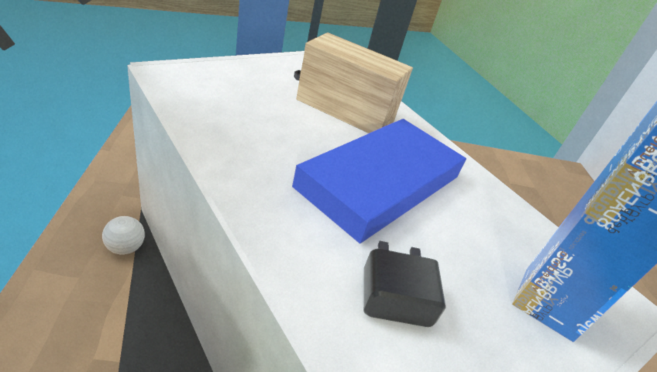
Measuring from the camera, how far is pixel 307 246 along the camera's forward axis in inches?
11.43

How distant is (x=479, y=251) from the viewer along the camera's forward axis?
1.053 feet

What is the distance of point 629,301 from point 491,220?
0.109 metres

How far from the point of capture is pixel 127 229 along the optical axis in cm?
46.7

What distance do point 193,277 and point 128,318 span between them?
10.1 cm

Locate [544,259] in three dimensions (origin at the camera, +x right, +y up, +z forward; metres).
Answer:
(0.135, -0.046, 0.270)

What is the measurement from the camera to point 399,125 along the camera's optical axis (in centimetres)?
39.3

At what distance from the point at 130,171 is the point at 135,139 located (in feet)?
0.463

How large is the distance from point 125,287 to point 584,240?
426 millimetres

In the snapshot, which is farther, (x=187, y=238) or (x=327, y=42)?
(x=327, y=42)

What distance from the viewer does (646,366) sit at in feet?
1.706

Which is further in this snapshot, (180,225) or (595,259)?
(180,225)

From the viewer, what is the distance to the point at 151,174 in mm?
444

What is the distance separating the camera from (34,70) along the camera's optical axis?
92.83 inches

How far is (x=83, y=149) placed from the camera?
1962 millimetres

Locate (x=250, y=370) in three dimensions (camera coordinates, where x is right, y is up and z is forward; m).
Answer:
(-0.055, -0.131, 0.307)

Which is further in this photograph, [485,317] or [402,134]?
[402,134]
